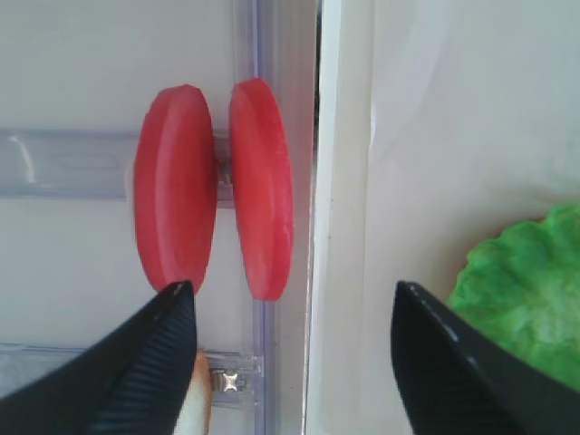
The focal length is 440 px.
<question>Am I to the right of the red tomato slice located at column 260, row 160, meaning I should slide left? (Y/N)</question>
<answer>Y</answer>
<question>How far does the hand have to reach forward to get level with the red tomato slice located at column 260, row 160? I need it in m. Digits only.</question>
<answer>0.027</answer>
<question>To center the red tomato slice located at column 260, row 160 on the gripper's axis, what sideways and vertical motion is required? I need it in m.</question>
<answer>left: 0.010, up: 0.031</answer>
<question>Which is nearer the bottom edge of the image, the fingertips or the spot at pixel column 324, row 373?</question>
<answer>the spot at pixel column 324, row 373</answer>
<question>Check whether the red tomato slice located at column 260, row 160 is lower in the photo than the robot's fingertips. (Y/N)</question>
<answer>N</answer>
